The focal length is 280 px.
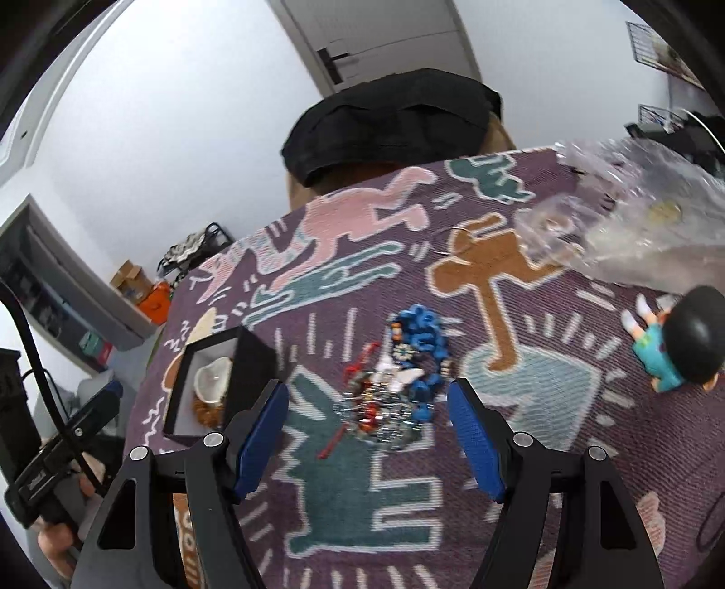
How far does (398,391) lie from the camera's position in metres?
0.207

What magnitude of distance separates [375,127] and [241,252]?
0.378m

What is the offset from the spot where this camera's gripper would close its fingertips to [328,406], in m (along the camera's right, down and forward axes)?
(-0.035, 0.046, 0.105)

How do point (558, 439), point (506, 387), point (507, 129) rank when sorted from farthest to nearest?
point (507, 129), point (506, 387), point (558, 439)

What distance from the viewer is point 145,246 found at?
1.727 metres

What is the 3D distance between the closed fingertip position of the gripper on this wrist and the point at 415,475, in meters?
0.096

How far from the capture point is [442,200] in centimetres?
34.9

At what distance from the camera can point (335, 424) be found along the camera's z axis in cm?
22.1

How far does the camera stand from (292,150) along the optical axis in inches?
21.28

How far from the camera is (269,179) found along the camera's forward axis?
1.531 m

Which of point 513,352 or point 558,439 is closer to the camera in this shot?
point 558,439

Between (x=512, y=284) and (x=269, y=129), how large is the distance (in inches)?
63.76

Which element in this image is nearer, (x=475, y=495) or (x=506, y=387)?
(x=475, y=495)

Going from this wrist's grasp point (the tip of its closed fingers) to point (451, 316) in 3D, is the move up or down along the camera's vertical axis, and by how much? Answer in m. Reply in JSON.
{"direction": "up", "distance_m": 0.033}

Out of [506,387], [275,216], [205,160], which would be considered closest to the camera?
[506,387]

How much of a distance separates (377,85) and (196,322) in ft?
2.036

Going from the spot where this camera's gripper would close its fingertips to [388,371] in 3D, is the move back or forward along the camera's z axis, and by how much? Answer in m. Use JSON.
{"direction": "forward", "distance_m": 0.092}

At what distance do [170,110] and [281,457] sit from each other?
6.295 ft

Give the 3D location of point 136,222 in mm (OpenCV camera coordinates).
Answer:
(-1810, -704, 1545)

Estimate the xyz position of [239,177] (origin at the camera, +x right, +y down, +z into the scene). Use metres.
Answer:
(-0.805, -0.850, 1.484)

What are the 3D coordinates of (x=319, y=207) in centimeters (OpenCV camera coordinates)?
(-7.3, -16.1, 40.4)

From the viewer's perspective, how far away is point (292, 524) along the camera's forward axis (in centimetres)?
17.4

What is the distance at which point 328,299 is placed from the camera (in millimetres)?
317

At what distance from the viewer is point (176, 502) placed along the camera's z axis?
213 mm

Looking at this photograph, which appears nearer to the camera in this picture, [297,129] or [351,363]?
[351,363]

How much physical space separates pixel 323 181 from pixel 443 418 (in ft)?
1.784

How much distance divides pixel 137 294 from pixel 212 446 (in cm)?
279.0
